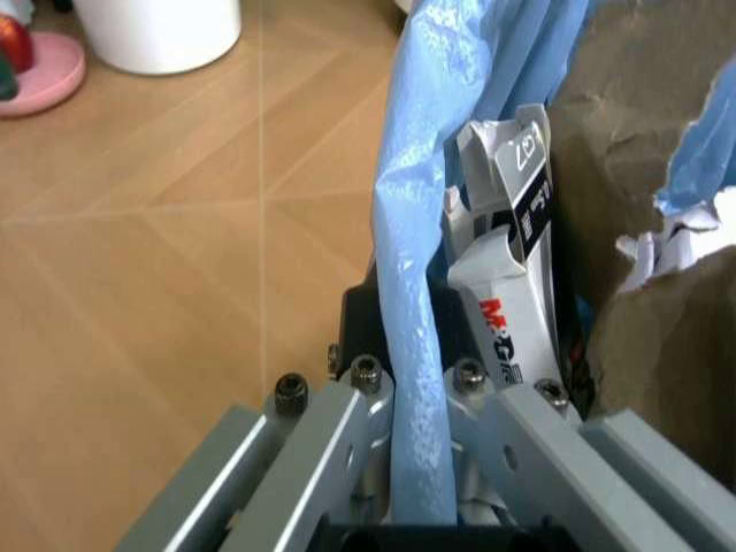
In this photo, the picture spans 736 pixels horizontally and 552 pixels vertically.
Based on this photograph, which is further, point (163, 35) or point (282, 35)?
point (282, 35)

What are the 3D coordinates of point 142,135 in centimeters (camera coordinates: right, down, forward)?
(-43.8, -21.0, 71.8)

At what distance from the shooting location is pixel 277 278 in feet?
1.909

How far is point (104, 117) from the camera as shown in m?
0.733

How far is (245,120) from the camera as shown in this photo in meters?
0.767

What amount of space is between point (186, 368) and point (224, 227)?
7.98 inches

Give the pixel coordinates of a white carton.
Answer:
[505, 288]

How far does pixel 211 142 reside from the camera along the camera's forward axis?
0.725 m

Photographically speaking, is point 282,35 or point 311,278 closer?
point 311,278

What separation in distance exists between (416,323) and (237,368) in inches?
18.08

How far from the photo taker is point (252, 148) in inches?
28.59

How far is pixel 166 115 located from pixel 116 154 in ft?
0.380

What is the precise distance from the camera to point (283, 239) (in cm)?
62.2

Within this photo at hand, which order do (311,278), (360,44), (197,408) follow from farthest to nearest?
(360,44) > (311,278) > (197,408)

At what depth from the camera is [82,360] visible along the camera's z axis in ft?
1.606

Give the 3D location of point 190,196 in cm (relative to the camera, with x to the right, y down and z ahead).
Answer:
(-31.0, -10.9, 65.1)

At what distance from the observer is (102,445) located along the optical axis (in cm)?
43.8

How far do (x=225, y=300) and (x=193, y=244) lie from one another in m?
0.108
